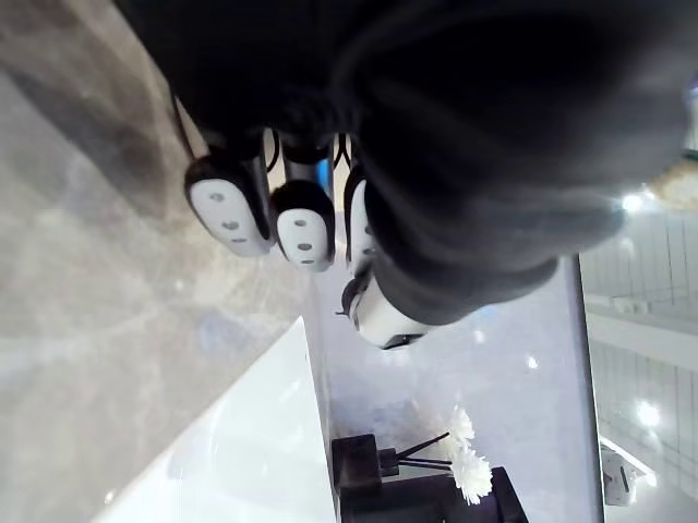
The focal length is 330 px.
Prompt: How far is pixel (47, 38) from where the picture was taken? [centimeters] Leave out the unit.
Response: 7.6

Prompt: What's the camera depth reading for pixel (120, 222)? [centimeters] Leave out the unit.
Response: 9.5

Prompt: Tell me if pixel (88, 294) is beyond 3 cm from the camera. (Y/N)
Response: Y

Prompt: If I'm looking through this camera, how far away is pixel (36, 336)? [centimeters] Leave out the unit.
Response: 7.2

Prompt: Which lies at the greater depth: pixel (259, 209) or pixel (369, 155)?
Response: pixel (259, 209)

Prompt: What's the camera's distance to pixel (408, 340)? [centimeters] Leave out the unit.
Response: 11.5

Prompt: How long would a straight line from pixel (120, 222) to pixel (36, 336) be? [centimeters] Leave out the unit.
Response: 3.6

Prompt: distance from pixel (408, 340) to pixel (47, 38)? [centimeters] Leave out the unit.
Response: 12.5

